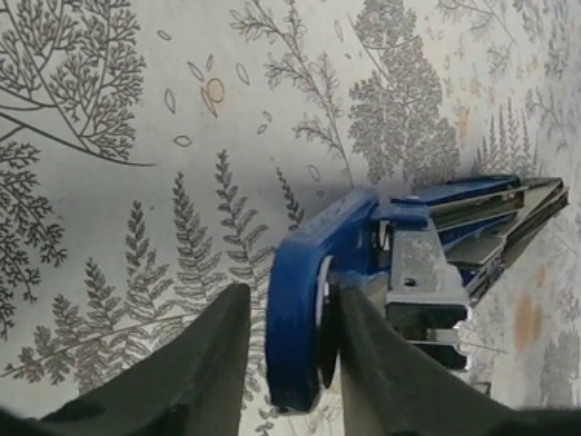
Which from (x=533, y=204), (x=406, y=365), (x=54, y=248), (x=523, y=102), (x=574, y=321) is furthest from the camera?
(x=574, y=321)

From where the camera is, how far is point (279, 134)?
21.4 centimetres

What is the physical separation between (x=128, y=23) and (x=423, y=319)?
110 millimetres

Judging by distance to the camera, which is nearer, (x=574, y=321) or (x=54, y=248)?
(x=54, y=248)

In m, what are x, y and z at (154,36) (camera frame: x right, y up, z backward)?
(-0.038, 0.051, -0.168)

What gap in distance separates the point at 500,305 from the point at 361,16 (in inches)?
9.65

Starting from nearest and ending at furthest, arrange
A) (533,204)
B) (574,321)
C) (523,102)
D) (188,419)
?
(188,419) < (533,204) < (523,102) < (574,321)

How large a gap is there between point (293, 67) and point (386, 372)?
15.0cm

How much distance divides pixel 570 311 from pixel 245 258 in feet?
1.606

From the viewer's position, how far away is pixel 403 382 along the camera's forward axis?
0.087 m

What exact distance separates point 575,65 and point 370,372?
22.06 inches

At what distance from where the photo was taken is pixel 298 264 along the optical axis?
0.412ft

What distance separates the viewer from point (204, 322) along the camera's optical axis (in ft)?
0.384

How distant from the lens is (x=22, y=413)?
142 mm

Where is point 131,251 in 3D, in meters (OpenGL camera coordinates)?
(-0.043, -0.009, -0.166)

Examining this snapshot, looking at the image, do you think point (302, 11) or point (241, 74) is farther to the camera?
point (302, 11)

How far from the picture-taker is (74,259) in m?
0.152

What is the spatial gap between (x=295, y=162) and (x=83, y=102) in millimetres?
88

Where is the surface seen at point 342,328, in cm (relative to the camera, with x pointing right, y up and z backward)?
(1.0, -2.2, -11.8)

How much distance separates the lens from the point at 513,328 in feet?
1.446

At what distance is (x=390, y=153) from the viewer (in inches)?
10.96

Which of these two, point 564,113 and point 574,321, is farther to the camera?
point 574,321

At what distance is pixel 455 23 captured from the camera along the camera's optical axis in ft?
1.086
